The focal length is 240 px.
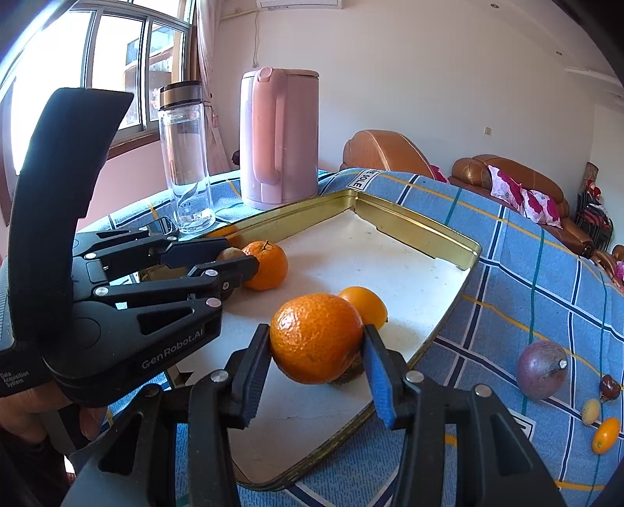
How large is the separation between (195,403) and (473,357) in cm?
19.9

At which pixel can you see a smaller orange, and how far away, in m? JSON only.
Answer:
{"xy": [367, 303], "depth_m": 0.162}

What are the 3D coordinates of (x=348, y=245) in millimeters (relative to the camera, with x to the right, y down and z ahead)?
(40, -26, 278)

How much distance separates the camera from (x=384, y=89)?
1720 millimetres

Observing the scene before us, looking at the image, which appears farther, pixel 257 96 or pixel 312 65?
pixel 312 65

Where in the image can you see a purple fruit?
[541,375]

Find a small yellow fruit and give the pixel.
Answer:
(590, 410)

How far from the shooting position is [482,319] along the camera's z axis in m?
0.191

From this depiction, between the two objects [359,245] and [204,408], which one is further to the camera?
[359,245]

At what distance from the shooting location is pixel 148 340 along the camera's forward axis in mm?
66

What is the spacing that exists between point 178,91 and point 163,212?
20.2cm

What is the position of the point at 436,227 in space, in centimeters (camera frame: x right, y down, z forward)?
(13.9, -4.7, 24.4)

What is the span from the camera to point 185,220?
0.300 metres

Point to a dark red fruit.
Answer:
(608, 385)

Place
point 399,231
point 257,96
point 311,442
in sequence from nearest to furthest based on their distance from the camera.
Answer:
point 311,442, point 257,96, point 399,231

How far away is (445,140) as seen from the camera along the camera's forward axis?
193.6cm

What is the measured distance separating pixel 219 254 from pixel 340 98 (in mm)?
2313

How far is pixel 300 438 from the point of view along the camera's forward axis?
11.1 centimetres

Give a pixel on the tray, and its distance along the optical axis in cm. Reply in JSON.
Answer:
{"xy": [428, 238], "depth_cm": 25.8}

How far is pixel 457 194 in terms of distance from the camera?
0.307 m

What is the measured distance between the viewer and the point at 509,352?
0.156 m

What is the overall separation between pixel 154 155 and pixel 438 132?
247.2cm

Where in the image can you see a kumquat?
(604, 434)
